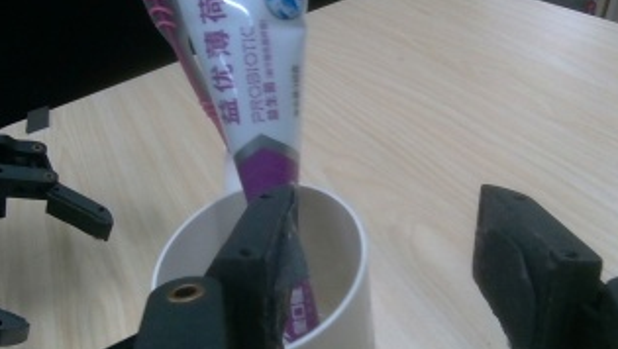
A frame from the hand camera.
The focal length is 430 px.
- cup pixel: 346,248
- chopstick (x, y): not visible
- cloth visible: no
